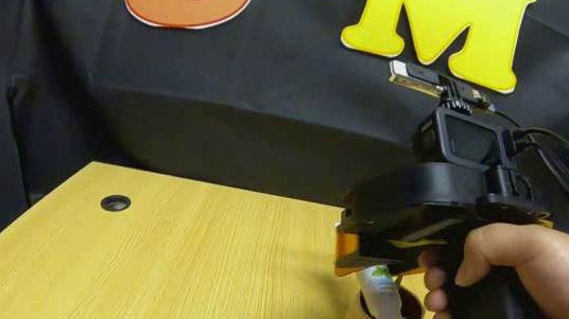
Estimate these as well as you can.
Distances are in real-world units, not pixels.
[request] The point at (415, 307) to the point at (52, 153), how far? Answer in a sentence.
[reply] The vector from the point at (415, 307) to the point at (52, 153) has a length of 0.745 m.
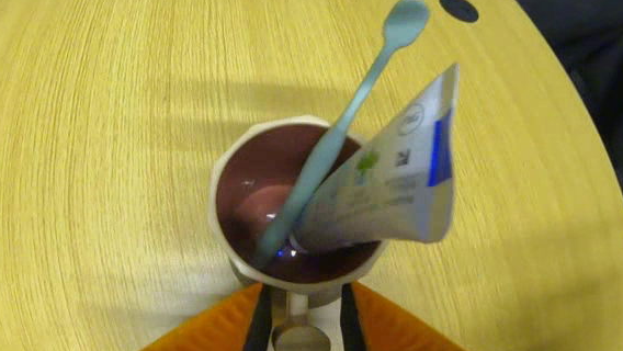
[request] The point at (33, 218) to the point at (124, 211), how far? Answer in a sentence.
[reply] The vector from the point at (33, 218) to the point at (124, 211) has a length of 0.080 m.
